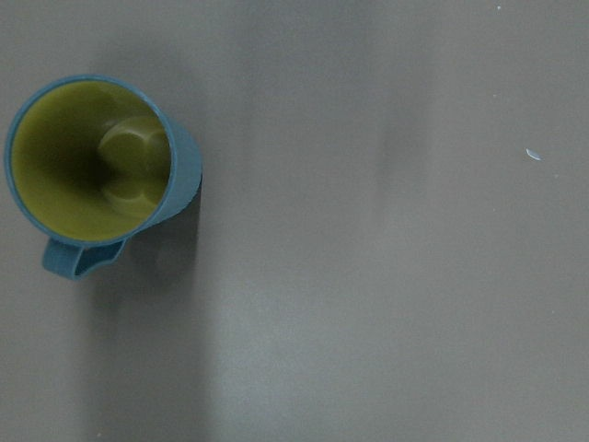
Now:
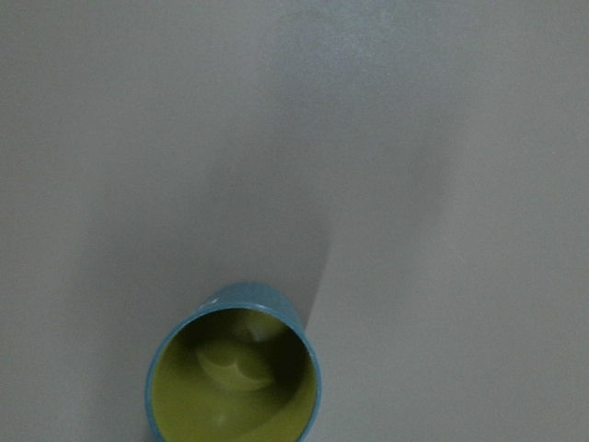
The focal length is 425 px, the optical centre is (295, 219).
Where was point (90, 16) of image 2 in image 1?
out of view
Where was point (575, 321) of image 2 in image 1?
[471, 90]
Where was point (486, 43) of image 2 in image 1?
out of view
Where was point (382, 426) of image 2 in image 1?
[298, 228]
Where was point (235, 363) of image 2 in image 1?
[141, 194]
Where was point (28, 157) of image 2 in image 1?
out of view
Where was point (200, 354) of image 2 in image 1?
[106, 193]
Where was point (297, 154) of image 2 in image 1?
out of view
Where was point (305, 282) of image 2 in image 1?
[191, 103]
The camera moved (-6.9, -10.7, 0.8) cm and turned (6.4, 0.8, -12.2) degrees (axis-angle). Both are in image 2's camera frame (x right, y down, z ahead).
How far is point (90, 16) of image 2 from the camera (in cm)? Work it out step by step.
In image 1: out of view, so can't triangulate
Depth by eye ≈ 29.4 cm
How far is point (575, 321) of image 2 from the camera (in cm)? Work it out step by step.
In image 1: (471, 90)
Lens distortion: small
With the camera's turn undone = (471, 90) rotated by (-6.4, -0.8, 12.2) degrees = (478, 179)
Parallax in y = 179 − 321 = -142 px
Pixels from centre = 179 − 219 = -40 px
Depth = (focal length × move down − pixels from centre × move ahead) ÷ parallax = (425 × (-10.7) − (-40) × 0.8) ÷ (-142) = (-4547.5 − (-32)) ÷ (-142) = -4515.5 ÷ (-142) = 31.8 cm
